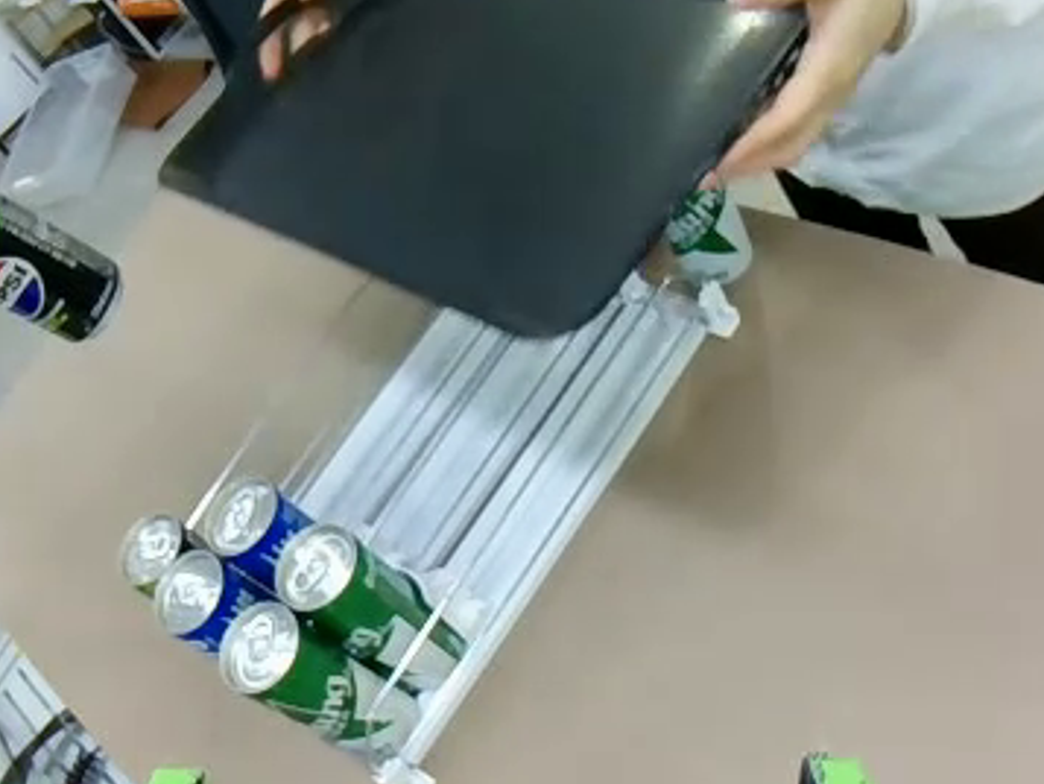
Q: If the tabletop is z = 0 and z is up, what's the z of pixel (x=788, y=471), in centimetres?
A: Its height is 0.0 cm.
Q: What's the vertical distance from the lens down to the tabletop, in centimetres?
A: The camera is at 55.5 cm.
